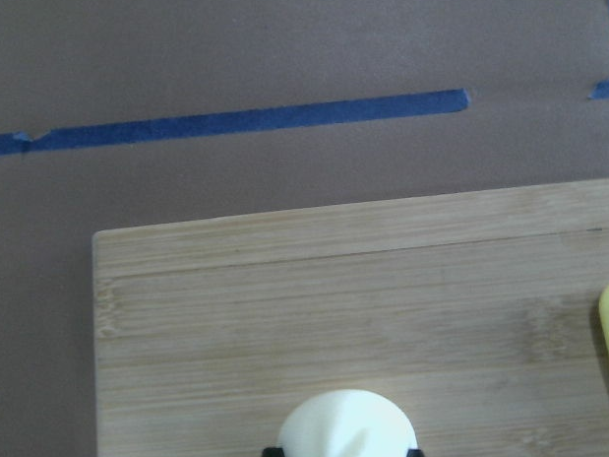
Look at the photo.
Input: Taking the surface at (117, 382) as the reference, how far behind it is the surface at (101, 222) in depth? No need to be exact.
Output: About 0.03 m.
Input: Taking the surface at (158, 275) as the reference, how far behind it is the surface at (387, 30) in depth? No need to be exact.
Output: About 0.03 m.
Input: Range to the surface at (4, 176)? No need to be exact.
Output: About 0.20 m.
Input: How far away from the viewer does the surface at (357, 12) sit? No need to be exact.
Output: About 0.21 m.
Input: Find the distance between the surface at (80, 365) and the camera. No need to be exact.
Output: About 0.19 m.
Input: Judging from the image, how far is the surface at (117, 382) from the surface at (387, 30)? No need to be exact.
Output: About 0.19 m.
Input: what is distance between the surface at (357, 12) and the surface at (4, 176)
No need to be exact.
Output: About 0.18 m.
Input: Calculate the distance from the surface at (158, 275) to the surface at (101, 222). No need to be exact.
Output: About 0.04 m.
